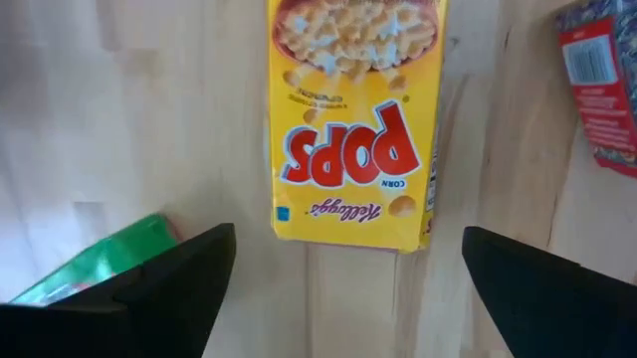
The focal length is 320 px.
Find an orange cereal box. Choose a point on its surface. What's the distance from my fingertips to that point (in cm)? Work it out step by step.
Where the fingertips would meet: pixel (351, 238), depth: about 11.0 cm
Orange cereal box: pixel (354, 49), depth: about 13.0 cm
Ahead = object depth - fingertip depth = 13.0 - 11.0 = 2.0 cm
Right of the fingertips: about 0.3 cm
Down from the fingertips: about -7.3 cm
Straight-line distance = sqrt(ahead^2 + right^2 + down^2) = sqrt(2.0^2 + 0.3^2 + (-7.3)^2) = 7.6 cm
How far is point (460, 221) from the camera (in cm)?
18.5
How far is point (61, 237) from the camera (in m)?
0.231
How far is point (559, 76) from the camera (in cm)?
15.8
